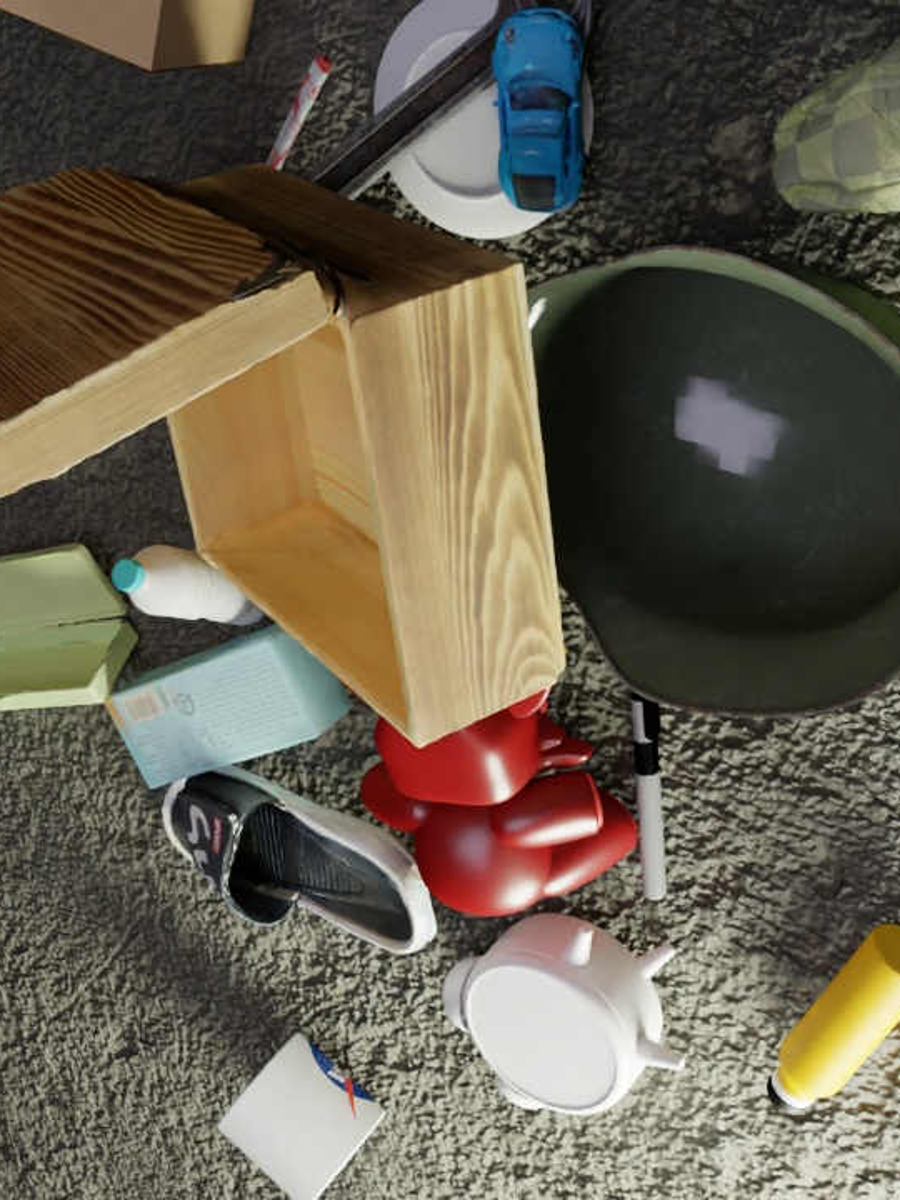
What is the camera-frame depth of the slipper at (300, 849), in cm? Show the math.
Edge pixels: (161, 809), (437, 926)
Real size across the line of sight: about 20.9 cm
Size in the image = sqrt((437 - 161)^2 + (926 - 809)^2) = 300 px
Focal length: about 1530 px
Distance from the camera = focal length * real size / size in the image = 1530 * 20.9 / 300 = 106.6 cm
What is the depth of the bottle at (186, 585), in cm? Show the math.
Edge pixels: (111, 580), (247, 597)
Real size across the line of sight: about 8.8 cm
Size in the image = sqrt((247 - 111)^2 + (597 - 580)^2) = 137 px
Distance from the camera = focal length * real size / size in the image = 1530 * 8.8 / 137 = 98.3 cm
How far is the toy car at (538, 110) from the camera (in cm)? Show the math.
Edge pixels: (536, 7), (539, 214)
Real size across the line of sight: about 10.7 cm
Size in the image = sqrt((539 - 536)^2 + (214 - 7)^2) = 207 px
Distance from the camera = focal length * real size / size in the image = 1530 * 10.7 / 207 = 79.1 cm
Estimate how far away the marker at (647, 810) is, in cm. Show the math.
Edge pixels: (645, 699), (653, 900)
Real size across the line of sight: about 12.5 cm
Size in the image = sqrt((653 - 645)^2 + (900 - 699)^2) = 201 px
Distance from the camera = focal length * real size / size in the image = 1530 * 12.5 / 201 = 95.1 cm
